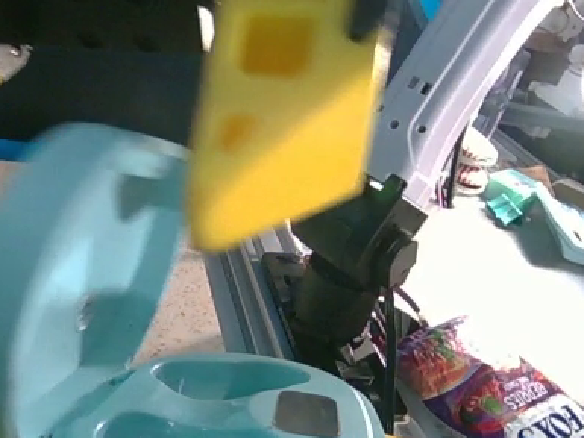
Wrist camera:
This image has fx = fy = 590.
Q: Does point column 439, row 97 appear deeper in the image than point column 524, row 309?
A: no
Q: Does point column 258, row 397 appear deeper in the image than point column 14, row 128?
A: no
Q: Does point column 458, row 270 appear deeper in the image than point column 339, row 59?
A: yes
Q: Give the depth of point column 372, row 28 relative to the camera. Use cm. Digits only.
A: 8.7
Q: Give an estimate of the distance between point column 439, row 97 and point column 372, row 28. Use cm. Digits only.
A: 32.9
Q: Please give distance of point column 258, row 397 from point column 14, row 128. Use cm. Digits only.
A: 66.5
